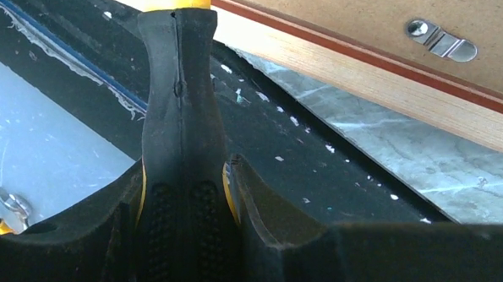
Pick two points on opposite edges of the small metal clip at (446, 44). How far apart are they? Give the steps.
True size ≈ 2.5 cm
Endpoints: (406, 24), (473, 58)
Size in the image = √((473 - 406)² + (58 - 24)²) = 75 px
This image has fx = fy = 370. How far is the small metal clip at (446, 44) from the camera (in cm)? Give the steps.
Depth = focal length · true size / size in the image = 370 · 2.5 / 75 = 12.3 cm
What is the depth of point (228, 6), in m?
0.154
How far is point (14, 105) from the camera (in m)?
0.288
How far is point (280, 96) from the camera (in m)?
0.176
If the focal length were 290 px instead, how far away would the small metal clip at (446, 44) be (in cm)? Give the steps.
Depth = focal length · true size / size in the image = 290 · 2.5 / 75 = 9.7 cm
